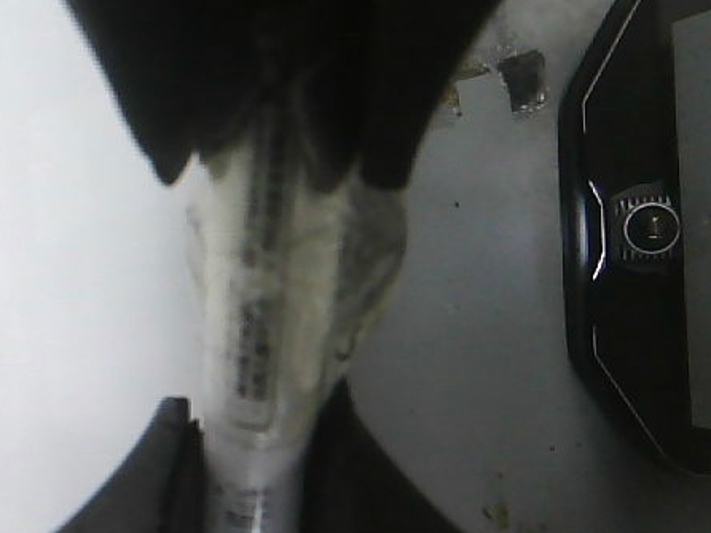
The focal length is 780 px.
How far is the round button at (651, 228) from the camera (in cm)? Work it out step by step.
Actual size ≈ 5.3 cm
Opposite edges: (624, 228), (679, 228)
Apparent size = 679 - 624 = 55 px
Depth = focal length * actual size / apparent size = 780 * 5.3 / 55 = 75.2 cm
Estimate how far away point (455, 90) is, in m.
0.961
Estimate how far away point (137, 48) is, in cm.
7.2
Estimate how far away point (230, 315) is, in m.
0.095
